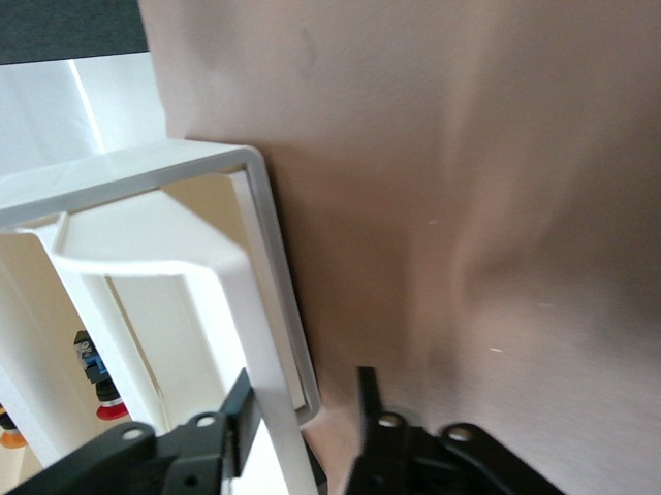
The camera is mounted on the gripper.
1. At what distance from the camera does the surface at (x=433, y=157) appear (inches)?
6.3in
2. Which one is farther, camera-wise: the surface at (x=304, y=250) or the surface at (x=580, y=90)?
The surface at (x=304, y=250)
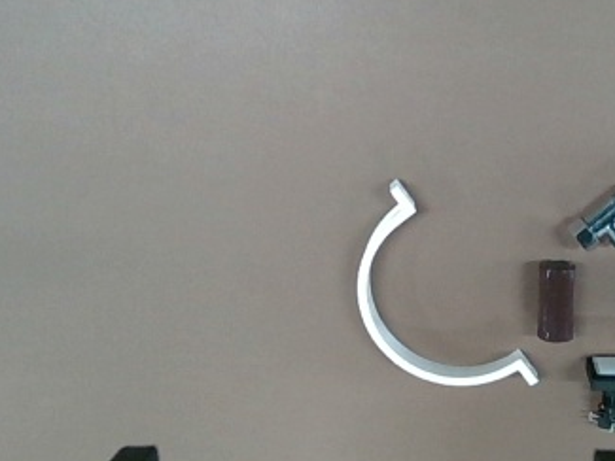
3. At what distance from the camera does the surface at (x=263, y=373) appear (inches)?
25.5in
